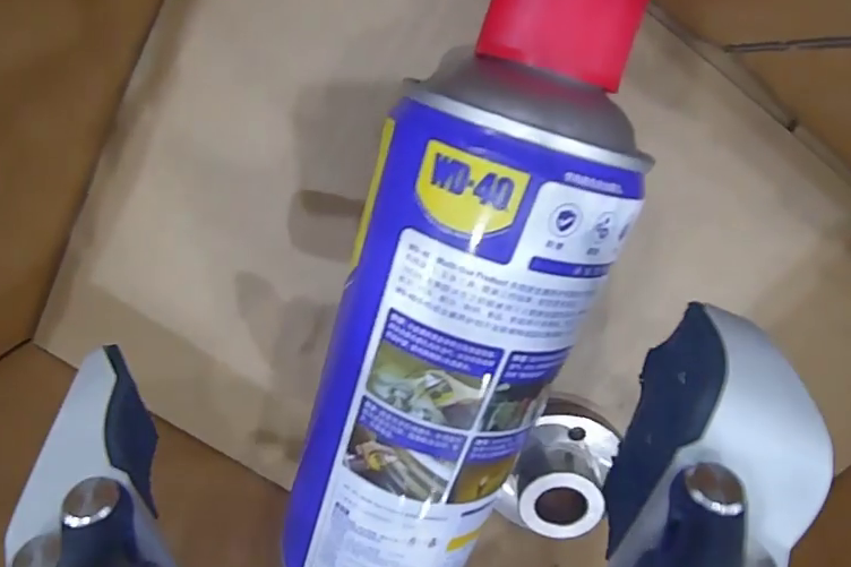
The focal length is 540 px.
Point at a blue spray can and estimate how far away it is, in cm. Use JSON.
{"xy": [474, 284], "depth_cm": 11.5}
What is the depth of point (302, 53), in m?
0.158
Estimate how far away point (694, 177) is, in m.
0.160
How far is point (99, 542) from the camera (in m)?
0.074
